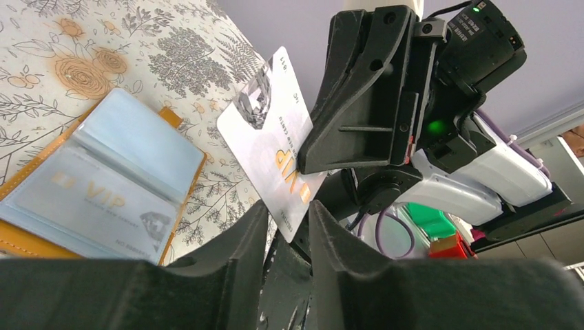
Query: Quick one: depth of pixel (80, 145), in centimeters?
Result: 21.2 cm.
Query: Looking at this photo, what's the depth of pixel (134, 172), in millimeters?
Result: 230 mm.
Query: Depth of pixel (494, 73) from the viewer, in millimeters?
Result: 249 mm.
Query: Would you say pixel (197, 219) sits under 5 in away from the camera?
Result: No.
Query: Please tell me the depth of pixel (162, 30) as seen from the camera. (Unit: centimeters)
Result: 36.7 cm.
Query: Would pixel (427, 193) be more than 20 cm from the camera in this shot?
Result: Yes.
